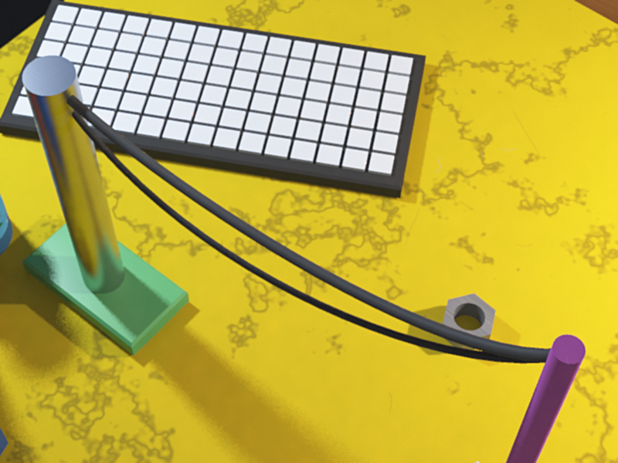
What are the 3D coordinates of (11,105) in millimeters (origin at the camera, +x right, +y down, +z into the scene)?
(-221, -94, 861)

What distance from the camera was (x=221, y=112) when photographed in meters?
0.859

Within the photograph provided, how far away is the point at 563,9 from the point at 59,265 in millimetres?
453

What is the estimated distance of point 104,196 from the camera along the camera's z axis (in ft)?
2.295

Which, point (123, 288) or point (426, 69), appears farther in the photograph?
point (426, 69)

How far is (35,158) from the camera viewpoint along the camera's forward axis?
33.54 inches

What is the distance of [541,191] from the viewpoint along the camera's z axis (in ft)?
2.753

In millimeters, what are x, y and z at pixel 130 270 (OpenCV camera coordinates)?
(-120, 26, 783)

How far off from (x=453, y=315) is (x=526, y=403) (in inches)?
2.93

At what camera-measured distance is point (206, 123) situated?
85.0 centimetres

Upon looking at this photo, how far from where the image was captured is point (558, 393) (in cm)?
46.8

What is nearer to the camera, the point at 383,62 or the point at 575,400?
the point at 575,400

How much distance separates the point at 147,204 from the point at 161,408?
16.0 centimetres

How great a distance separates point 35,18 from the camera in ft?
7.052

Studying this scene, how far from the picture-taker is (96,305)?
76.8 centimetres

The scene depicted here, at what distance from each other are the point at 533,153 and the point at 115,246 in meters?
0.320

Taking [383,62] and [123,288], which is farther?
[383,62]
